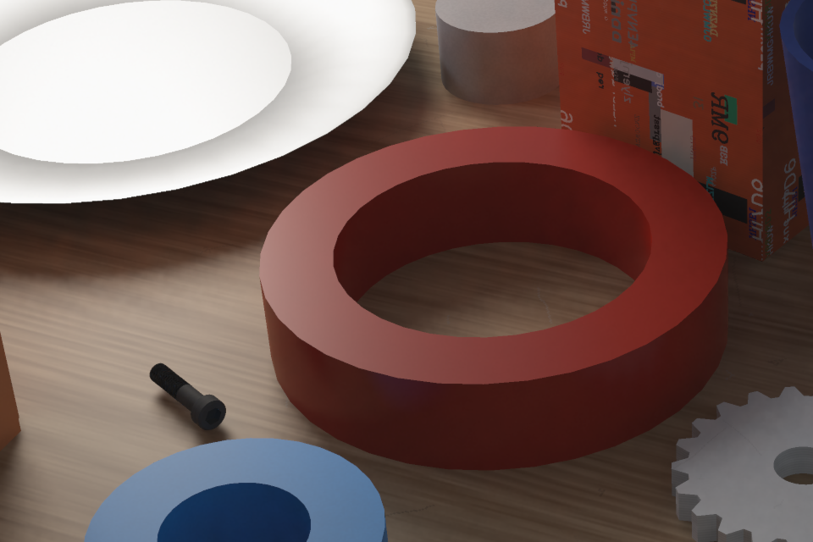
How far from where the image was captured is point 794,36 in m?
0.514

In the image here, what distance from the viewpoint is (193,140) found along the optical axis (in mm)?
646

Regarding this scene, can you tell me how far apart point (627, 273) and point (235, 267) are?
10.1cm

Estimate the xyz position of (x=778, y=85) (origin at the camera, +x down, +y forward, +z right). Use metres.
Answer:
(-0.044, 0.555, 0.089)

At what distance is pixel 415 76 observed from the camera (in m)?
0.674

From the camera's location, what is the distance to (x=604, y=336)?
517 mm

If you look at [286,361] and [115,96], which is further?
[115,96]

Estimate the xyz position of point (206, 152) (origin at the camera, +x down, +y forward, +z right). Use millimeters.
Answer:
(-32, 626, -54)

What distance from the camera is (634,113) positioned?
584 millimetres

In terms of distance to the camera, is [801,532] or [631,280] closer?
[801,532]

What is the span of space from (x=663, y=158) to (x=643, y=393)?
81 mm

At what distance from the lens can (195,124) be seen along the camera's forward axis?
653mm

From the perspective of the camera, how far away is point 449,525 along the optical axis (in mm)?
504

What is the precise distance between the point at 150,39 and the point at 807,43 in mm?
238

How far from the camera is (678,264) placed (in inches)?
21.17

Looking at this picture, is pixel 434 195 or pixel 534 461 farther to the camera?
pixel 434 195
